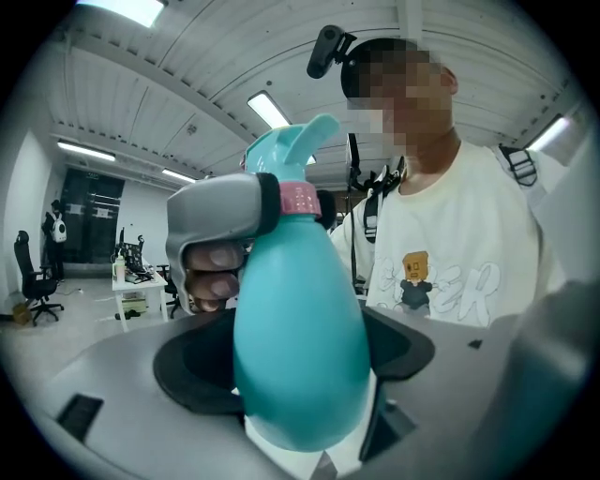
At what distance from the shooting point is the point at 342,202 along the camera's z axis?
9.930 ft

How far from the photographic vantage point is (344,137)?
184.7cm

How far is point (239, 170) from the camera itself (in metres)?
3.157

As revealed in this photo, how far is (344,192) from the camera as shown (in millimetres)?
3009

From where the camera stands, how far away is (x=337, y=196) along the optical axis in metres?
3.077
